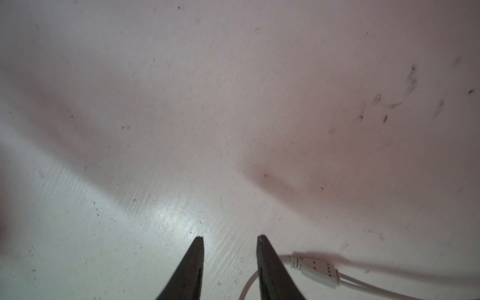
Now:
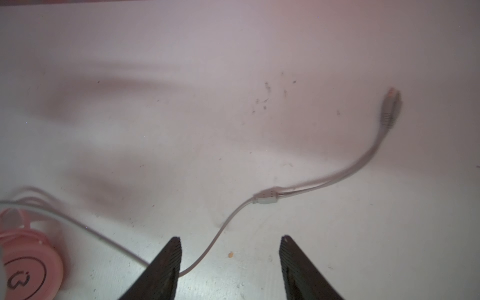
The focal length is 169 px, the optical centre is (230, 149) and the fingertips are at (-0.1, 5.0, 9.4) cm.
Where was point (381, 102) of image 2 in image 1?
out of view
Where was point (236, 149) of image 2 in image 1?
[300, 172]
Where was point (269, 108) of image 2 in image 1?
[392, 123]
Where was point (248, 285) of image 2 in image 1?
out of view
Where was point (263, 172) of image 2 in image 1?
[330, 227]
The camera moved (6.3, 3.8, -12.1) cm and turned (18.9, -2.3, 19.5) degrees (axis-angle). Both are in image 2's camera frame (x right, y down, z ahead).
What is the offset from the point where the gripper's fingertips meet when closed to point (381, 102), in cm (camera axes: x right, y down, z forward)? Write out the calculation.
Match in image 1: out of view, so can't triangulate
Depth by eye ~ 21.7 cm
Right of the camera ~ 19.5 cm
Down from the camera ~ -5.7 cm
From the fingertips = (right, down, depth) - fingertips = (19.5, -5.7, 21.7) - (-0.1, 5.0, 9.4) = (19.6, -10.7, 12.3) cm
Between the fingers? no
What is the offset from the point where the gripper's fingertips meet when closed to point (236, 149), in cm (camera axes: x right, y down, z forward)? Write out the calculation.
Match in image 1: (300, 172)
Lens distortion: small
Without the rotation = (300, 172) rotated by (-18.9, 2.3, -19.5) degrees = (328, 204)
Disparity in x = 328 - 236 = 92 px
Pixels from centre = 328 - 230 = 98 px
Depth = (focal length * move right - pixels from centre * move ahead) / disparity = (169 * 6.3 - 98 * (-12.1)) / 92 = (1064.7 - (-1185.8)) / 92 = 2250.5 / 92 = 24.5 cm
Right of the camera = (x - centre x) * depth / focal length = (236 - 230) * 24.5 / 169 = 0.9 cm
Down from the camera = (y - centre y) * depth / focal length = (149 - 149) * 24.5 / 169 = 0.0 cm
From the fingertips = (right, down, depth) - fingertips = (0.9, 0.0, 24.5) - (-0.1, 5.0, 9.4) = (1.0, -5.0, 15.1) cm
Between the fingers? no
